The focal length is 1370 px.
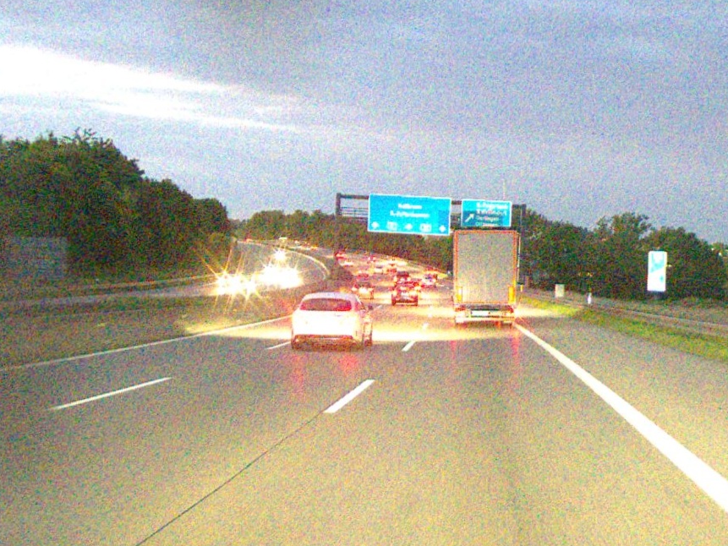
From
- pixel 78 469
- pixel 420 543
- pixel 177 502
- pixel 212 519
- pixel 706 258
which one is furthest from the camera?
pixel 706 258

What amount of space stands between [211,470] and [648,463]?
388cm

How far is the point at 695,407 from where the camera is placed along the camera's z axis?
18.1m

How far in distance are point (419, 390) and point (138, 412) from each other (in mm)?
5434

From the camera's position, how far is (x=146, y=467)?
12187mm

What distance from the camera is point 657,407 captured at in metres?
18.1

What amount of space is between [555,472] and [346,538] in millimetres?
3619

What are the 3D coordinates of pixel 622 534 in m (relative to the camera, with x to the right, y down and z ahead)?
(1.67, 1.62, 8.69)

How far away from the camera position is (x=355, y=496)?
10380 millimetres

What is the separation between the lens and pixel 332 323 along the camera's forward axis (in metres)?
33.2

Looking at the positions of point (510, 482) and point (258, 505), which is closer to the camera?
point (258, 505)

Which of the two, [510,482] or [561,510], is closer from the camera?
[561,510]

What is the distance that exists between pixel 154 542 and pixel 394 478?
10.6ft

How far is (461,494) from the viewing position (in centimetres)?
1042

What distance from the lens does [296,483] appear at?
1111 centimetres

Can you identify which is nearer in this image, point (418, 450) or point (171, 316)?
point (418, 450)

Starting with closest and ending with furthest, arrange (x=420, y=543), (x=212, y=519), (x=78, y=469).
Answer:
(x=420, y=543), (x=212, y=519), (x=78, y=469)

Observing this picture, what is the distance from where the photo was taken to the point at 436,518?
9492 millimetres

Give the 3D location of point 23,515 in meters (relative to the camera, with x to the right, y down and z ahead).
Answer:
(-2.27, 1.56, 9.54)

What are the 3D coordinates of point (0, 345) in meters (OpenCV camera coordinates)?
(-7.18, 1.38, 28.30)

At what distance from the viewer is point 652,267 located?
54.3 m

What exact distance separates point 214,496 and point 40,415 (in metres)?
7.61

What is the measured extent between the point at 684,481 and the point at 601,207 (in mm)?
44605
